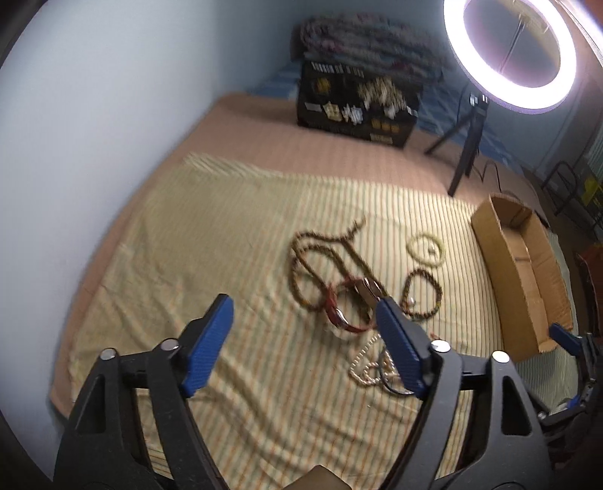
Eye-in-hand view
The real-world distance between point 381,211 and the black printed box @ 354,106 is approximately 220 millimeters.
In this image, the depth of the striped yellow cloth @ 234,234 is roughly 274 millimeters.
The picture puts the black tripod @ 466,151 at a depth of 322 millimeters.
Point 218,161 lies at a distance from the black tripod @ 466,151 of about 434 millimeters.
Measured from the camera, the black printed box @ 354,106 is 380 millimeters away.
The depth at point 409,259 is 275 millimeters.
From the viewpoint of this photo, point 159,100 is 299 millimeters away.
